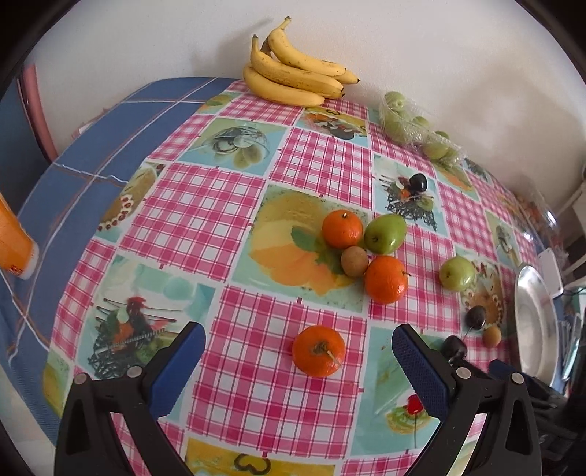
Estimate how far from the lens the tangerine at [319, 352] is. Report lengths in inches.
The depth is 5.4in.

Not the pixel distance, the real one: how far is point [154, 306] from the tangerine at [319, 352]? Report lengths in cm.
They're about 13.6cm apart.

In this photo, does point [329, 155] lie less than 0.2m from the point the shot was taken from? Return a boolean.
false

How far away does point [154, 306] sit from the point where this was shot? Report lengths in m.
It's 0.157m away.

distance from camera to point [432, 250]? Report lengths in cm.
Looks like 23.7cm.

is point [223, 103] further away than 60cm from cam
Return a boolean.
false

